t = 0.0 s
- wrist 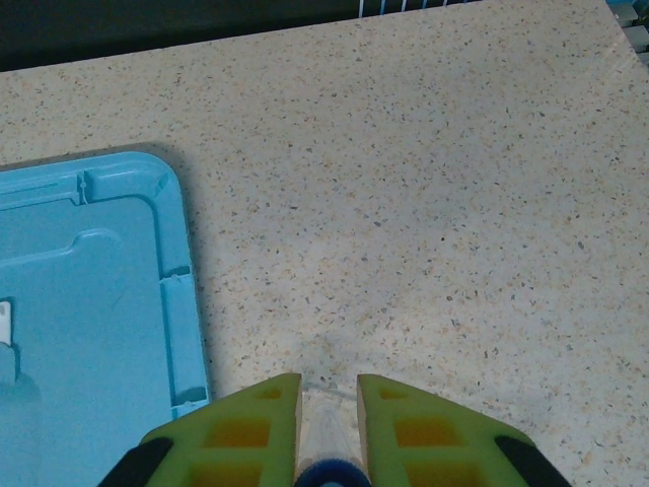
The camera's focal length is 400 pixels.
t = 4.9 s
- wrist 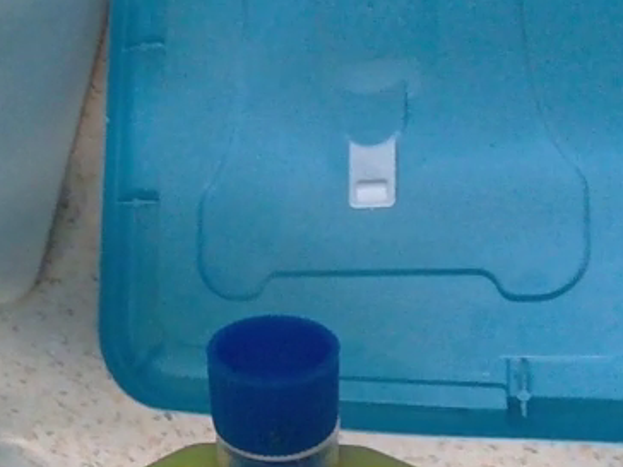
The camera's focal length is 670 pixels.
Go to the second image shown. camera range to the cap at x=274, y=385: 69 millimeters
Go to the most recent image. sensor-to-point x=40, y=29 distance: 281 millimeters
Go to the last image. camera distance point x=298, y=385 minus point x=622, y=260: -169 millimeters
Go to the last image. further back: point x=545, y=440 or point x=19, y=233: point x=19, y=233
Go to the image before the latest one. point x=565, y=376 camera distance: 235 millimeters
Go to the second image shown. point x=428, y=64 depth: 270 millimeters
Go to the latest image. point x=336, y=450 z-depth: 78 millimeters
